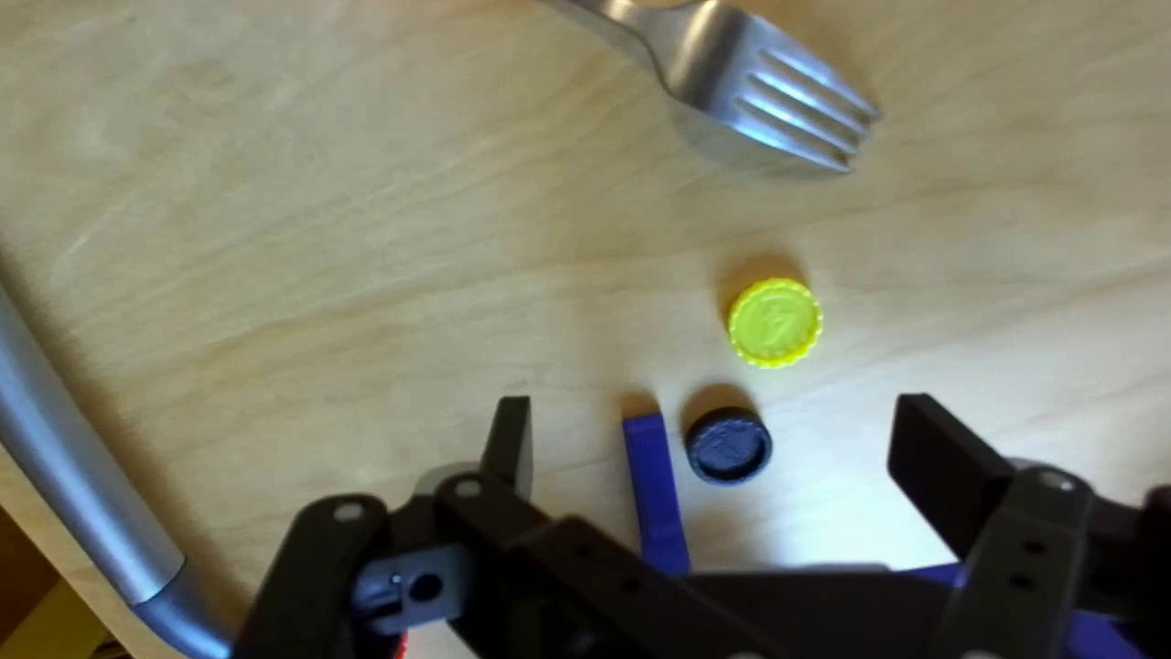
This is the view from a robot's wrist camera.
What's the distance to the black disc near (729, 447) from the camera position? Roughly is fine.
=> 25 cm
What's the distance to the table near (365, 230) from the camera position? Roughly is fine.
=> 21 cm
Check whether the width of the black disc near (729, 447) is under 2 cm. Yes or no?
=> no
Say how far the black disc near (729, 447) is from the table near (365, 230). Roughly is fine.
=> 15 cm
